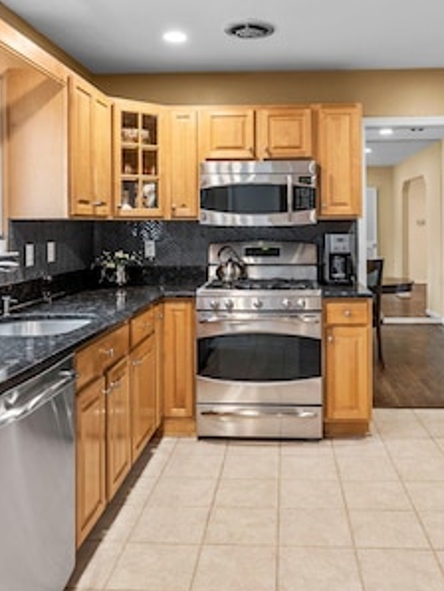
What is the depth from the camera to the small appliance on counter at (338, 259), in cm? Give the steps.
Edges: (338, 232), (338, 285)
Physical size across the line of sight ≈ 38.3 cm
Apparent size = 285 - 232 = 53 px
Focal length ≈ 580 px
Depth = focal length · physical size / apparent size = 580 · 38.3 / 53 = 419.1 cm
